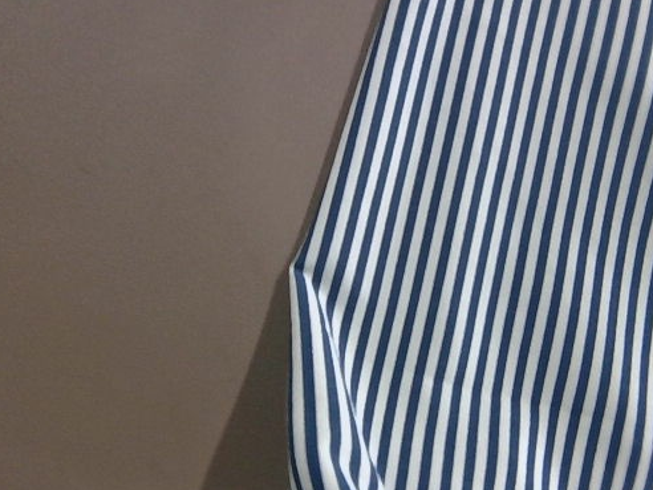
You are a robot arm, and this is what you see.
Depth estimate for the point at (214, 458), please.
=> Seen from the camera, the point at (214, 458) lies at a depth of 0.188 meters.
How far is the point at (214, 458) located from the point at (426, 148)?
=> Measured in 3D, the distance from the point at (214, 458) to the point at (426, 148) is 0.118 meters.
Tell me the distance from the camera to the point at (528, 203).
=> The scene depth at the point at (528, 203) is 0.199 meters.
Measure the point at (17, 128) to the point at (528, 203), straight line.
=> The point at (17, 128) and the point at (528, 203) are 0.165 meters apart.
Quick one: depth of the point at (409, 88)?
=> From the lens, the point at (409, 88) is about 0.202 meters away.
